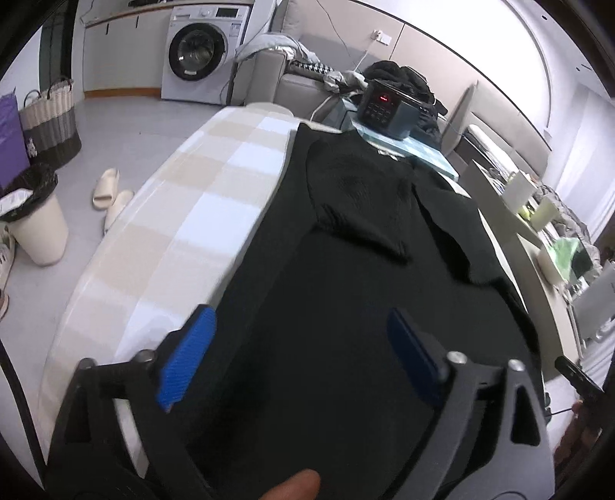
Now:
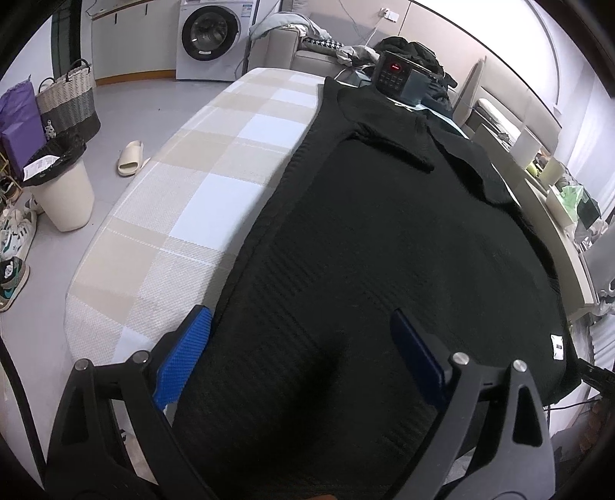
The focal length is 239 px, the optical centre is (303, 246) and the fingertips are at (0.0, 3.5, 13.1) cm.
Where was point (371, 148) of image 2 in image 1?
[338, 240]
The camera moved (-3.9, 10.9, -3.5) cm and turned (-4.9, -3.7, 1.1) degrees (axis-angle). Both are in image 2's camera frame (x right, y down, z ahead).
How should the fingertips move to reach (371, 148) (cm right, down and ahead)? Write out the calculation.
Same point in image 1: (338, 240)
Lens distortion: too large to triangulate
Estimated depth: about 29.6 cm
Right of the camera: about 9.2 cm
Down from the camera: about -13.3 cm
Offset = (right, down, depth) - fingertips = (9.2, -13.3, 29.6) - (0.0, 3.5, 13.1) = (9.2, -16.8, 16.5) cm
Between the fingers? no
